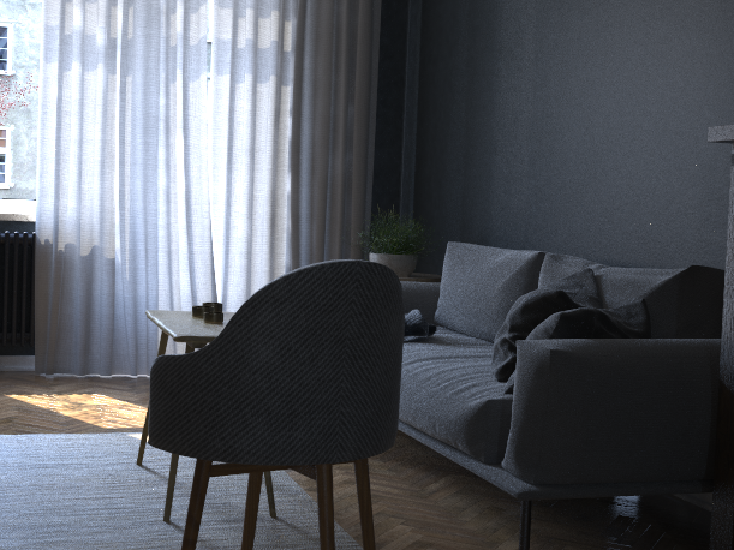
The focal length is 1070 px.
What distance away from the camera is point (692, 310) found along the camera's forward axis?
126 inches

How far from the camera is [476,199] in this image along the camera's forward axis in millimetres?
5257

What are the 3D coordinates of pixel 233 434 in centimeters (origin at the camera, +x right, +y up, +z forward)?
(-29, -35, 232)

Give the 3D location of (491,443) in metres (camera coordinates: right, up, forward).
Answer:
(0.35, -0.47, 3.02)

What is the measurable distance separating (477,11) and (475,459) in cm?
288

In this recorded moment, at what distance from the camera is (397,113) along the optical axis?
20.3 feet

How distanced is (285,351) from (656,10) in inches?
89.2

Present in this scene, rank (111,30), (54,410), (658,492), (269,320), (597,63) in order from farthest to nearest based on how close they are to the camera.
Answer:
1. (111,30)
2. (54,410)
3. (597,63)
4. (658,492)
5. (269,320)

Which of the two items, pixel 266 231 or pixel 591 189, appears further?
pixel 266 231

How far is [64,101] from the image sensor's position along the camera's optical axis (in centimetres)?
536

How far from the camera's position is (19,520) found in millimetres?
2976

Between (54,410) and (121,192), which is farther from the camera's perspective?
(121,192)

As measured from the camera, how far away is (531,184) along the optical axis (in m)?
4.72

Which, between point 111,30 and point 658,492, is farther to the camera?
point 111,30

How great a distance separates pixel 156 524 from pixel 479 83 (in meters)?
3.00

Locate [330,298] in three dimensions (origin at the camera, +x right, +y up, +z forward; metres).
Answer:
(-0.08, -0.05, 2.29)

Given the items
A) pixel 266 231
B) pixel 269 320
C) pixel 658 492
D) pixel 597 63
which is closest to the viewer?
pixel 269 320

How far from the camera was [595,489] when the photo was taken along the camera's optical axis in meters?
2.83

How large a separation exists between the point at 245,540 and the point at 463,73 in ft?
10.8

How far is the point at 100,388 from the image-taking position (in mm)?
5163

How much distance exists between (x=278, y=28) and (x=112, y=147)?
1118 millimetres

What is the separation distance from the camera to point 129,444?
13.1 ft

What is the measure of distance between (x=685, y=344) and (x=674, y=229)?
0.88 meters
